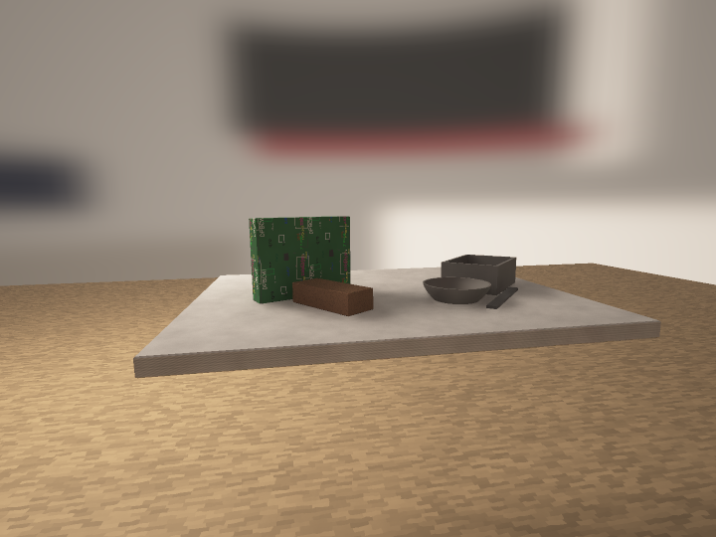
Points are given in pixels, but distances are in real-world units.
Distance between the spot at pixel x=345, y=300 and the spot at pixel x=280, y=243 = 20.4 cm
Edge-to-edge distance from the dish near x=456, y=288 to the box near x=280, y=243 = 17.1 cm
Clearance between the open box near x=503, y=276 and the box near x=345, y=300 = 24.0 cm
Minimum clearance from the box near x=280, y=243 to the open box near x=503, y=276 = 20.9 cm
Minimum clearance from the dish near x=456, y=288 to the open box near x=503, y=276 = 0.7 cm
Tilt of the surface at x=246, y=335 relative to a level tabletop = 0°
